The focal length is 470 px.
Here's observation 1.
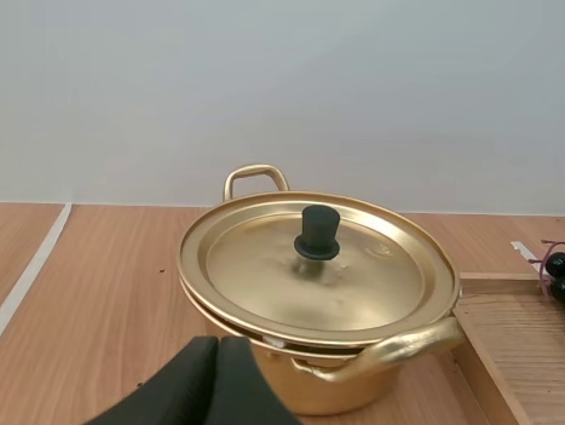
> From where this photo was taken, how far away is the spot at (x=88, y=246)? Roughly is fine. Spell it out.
sixteen inches
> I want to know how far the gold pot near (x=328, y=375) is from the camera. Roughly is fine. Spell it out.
nine inches
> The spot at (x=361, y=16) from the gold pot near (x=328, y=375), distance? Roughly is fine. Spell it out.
thirteen inches
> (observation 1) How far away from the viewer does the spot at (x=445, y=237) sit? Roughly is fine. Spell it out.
nineteen inches
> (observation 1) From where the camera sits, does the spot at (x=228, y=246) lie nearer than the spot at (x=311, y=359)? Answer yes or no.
no
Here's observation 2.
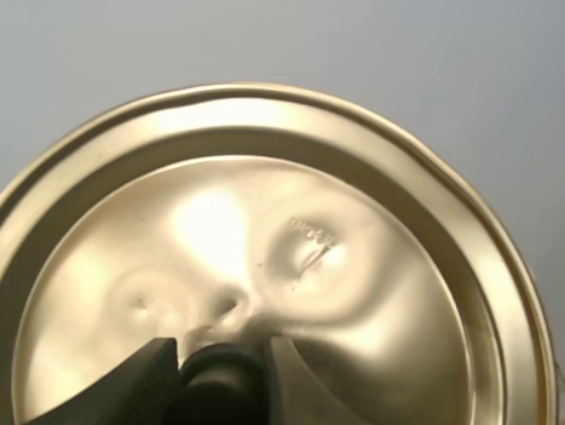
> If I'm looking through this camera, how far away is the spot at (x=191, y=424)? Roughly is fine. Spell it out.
four inches
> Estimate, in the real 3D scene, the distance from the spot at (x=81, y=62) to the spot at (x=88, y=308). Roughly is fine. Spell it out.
eight inches
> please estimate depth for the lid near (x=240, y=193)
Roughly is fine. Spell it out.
five inches
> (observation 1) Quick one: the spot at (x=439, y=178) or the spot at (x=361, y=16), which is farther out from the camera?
the spot at (x=439, y=178)
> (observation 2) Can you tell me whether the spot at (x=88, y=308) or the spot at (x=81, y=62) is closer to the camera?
the spot at (x=88, y=308)
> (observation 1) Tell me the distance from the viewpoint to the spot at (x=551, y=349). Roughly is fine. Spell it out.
thirteen inches
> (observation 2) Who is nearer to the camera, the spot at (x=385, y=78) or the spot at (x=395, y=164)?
the spot at (x=395, y=164)
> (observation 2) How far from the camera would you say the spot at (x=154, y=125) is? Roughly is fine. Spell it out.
five inches
